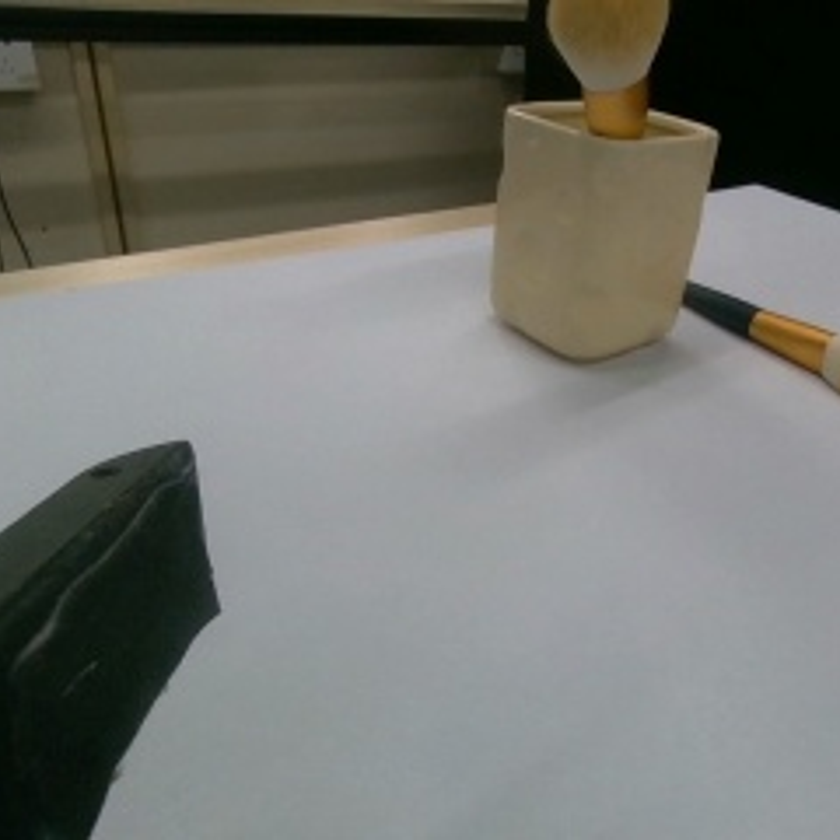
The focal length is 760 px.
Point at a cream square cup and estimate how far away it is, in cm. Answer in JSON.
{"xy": [600, 225], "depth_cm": 33.5}
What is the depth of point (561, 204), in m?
0.340
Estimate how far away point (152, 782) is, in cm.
17.8
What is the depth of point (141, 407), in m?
0.314
